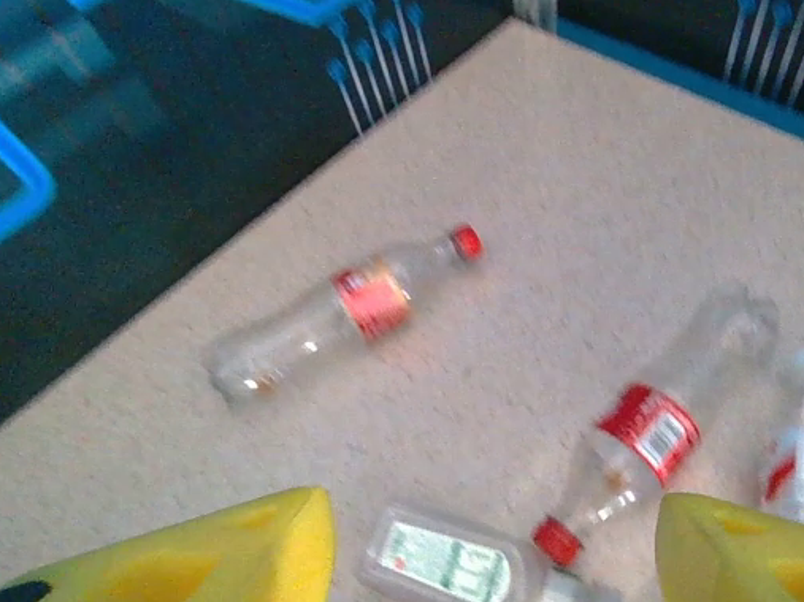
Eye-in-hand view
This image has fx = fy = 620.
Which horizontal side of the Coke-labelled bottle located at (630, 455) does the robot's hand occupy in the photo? left
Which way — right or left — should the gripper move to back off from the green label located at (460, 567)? right
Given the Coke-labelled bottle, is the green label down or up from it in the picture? down
